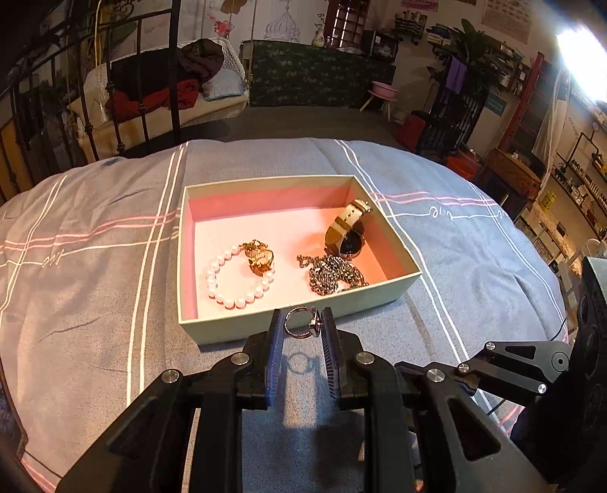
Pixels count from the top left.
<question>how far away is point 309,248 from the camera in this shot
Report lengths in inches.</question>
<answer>Depth: 9.9 inches.</answer>
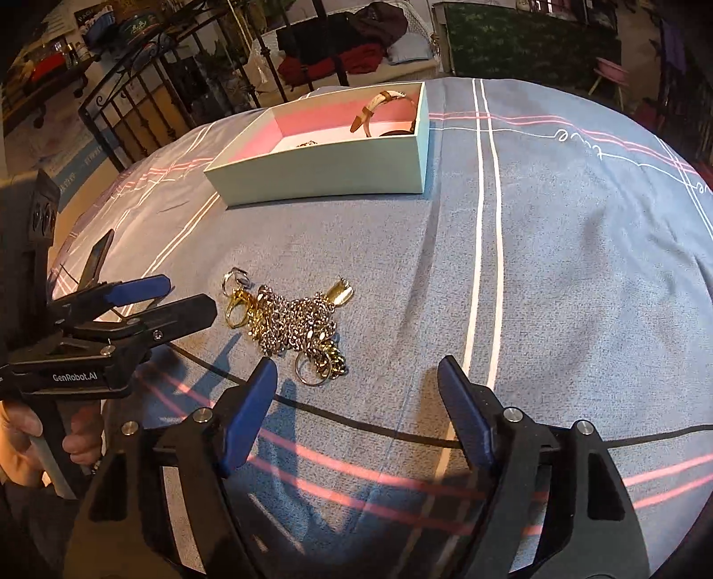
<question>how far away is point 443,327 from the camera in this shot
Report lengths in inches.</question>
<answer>Depth: 5.1 inches.</answer>
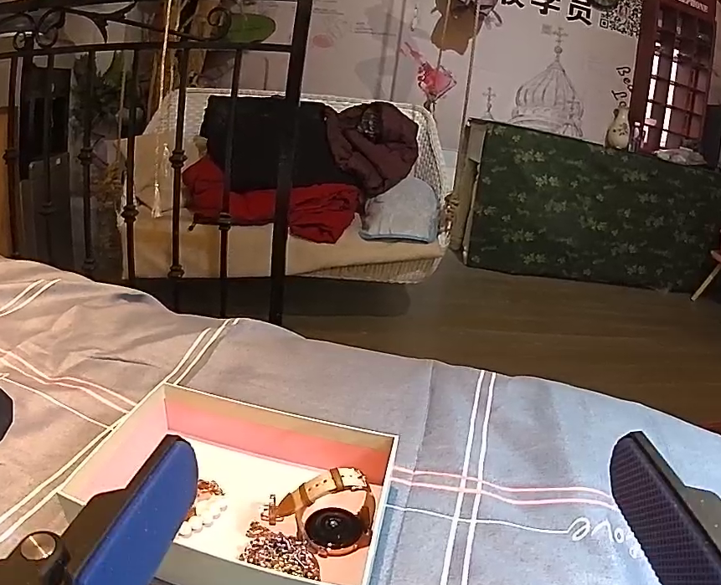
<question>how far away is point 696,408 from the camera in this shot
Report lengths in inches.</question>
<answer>Depth: 55.6 inches.</answer>
